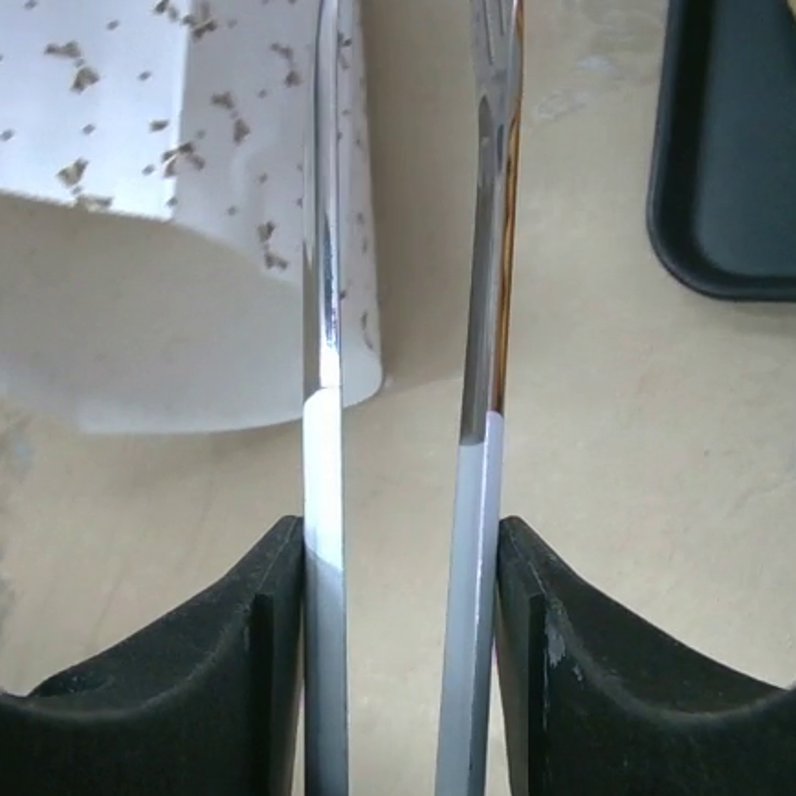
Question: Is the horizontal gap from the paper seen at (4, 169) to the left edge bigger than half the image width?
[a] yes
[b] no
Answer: b

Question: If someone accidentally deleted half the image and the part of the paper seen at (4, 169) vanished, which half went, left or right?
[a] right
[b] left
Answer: b

